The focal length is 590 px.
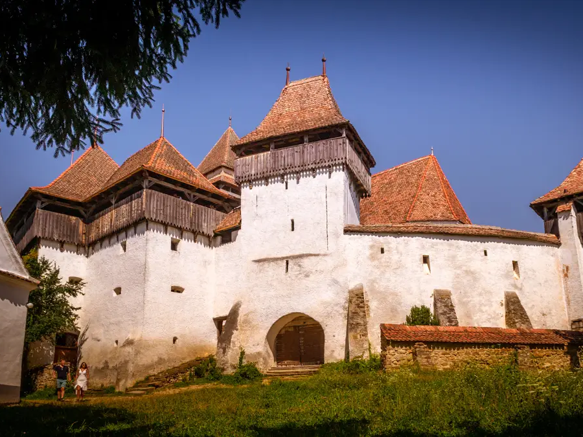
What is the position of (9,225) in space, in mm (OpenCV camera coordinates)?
(-13247, 335, 28350)

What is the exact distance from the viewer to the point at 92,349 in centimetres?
2376

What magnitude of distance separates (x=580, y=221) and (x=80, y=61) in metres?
20.4

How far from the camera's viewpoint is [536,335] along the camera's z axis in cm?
1521

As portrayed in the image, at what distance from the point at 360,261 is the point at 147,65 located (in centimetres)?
1471

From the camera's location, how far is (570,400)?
30.4ft

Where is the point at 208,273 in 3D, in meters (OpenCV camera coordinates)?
(-3.37, 2.25, 24.27)

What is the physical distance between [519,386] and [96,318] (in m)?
18.2

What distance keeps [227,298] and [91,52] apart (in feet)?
57.5

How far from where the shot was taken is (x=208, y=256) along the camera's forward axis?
80.4 feet

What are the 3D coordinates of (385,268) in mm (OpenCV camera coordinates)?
(3365, 1779, 20864)

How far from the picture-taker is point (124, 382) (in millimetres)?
21323

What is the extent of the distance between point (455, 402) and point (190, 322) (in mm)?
14654

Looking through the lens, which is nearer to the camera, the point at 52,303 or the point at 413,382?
the point at 413,382

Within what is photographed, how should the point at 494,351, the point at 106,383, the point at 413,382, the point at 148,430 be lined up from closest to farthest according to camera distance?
the point at 148,430, the point at 413,382, the point at 494,351, the point at 106,383

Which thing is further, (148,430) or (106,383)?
(106,383)

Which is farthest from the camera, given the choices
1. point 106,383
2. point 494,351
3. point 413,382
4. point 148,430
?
point 106,383

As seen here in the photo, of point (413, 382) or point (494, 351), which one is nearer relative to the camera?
point (413, 382)

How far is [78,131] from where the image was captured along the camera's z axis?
7674mm

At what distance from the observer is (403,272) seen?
68.3ft

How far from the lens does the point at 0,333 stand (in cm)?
1611

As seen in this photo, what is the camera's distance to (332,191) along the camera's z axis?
22.3 m

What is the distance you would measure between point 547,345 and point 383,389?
5324 millimetres
